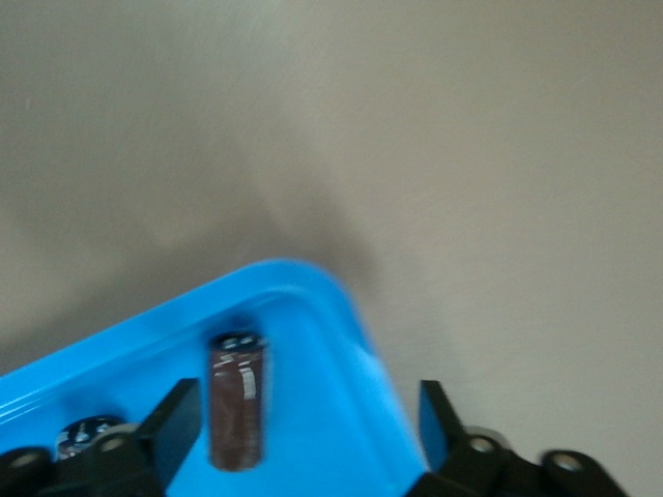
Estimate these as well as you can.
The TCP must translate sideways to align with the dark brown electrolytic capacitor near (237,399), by 34 mm left.
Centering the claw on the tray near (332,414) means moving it 9 mm right and 29 mm down.
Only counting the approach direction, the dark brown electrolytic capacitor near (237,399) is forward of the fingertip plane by 16 mm.
